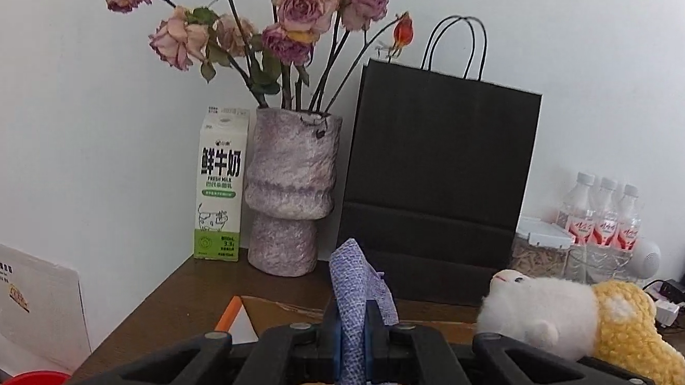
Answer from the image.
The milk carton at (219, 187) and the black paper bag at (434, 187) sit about 31.5 cm from each other.
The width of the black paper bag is 25.4 cm.
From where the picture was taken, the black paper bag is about 53.3 cm away.
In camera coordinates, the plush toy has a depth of 16.7 cm.
